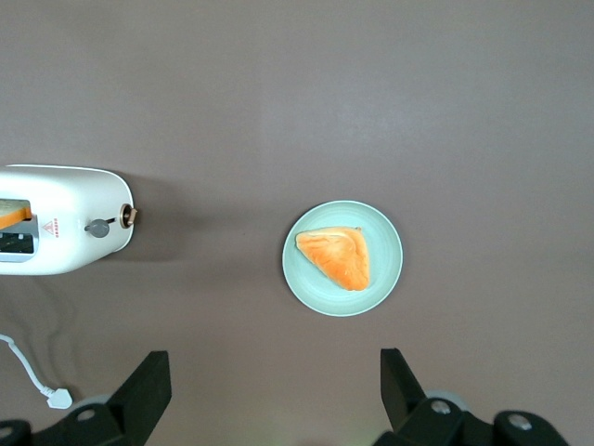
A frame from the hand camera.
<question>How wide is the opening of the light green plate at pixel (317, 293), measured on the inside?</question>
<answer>17.9cm</answer>
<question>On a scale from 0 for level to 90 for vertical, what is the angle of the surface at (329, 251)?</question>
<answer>13 deg</answer>
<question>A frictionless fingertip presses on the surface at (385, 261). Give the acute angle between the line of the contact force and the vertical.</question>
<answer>9 deg</answer>
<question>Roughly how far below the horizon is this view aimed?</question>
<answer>80 deg</answer>
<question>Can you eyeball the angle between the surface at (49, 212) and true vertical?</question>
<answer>88 deg</answer>
